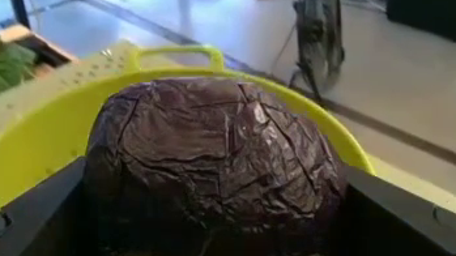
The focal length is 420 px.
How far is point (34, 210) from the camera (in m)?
0.074
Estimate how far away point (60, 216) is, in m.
0.077
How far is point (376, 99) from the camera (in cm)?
197.7
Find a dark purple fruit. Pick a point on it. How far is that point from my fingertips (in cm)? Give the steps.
Where the fingertips would meet: pixel (210, 170), depth ≈ 10.9 cm
Dark purple fruit: pixel (214, 188), depth ≈ 7.7 cm
Forward = object depth - fingertip depth = 7.7 - 10.9 = -3.2 cm
Right of the fingertips ≈ -0.2 cm
Down from the fingertips ≈ -0.2 cm
Distance = sqrt(forward^2 + right^2 + down^2) = sqrt((-3.2)^2 + (-0.2)^2 + (-0.2)^2) = 3.2 cm
